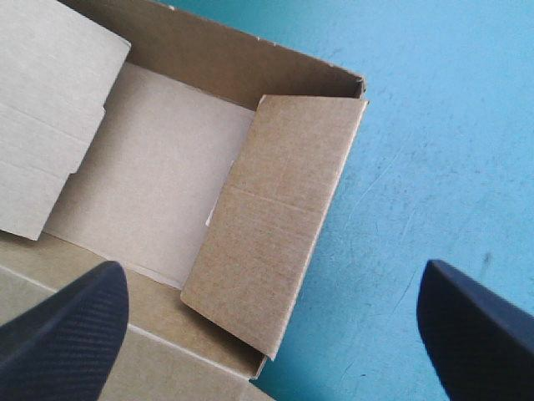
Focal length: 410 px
in-plane offset from the tool axis to the box at x=210, y=100 ... 0.055 m to the left, 0.007 m up
the box at x=210, y=100 z-depth ... 0.387 m
